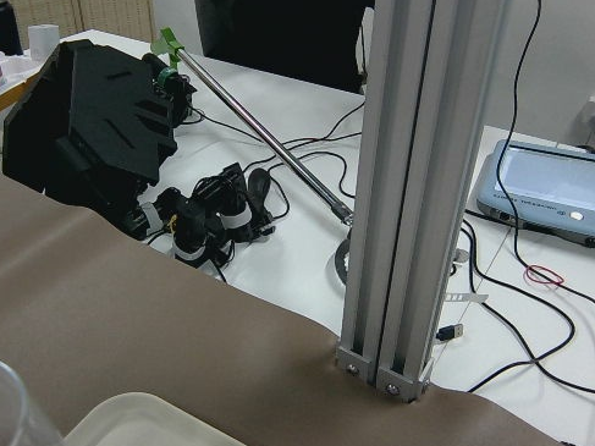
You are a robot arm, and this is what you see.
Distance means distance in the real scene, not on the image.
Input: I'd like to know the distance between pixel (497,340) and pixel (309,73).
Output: 888 mm
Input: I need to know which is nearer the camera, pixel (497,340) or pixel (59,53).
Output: Pixel (497,340)
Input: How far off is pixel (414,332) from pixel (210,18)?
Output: 1270 mm
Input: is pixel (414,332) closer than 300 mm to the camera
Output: No
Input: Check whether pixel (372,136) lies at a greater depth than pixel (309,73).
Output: No
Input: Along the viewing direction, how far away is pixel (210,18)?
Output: 1460 mm
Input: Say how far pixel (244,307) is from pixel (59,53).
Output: 519 mm
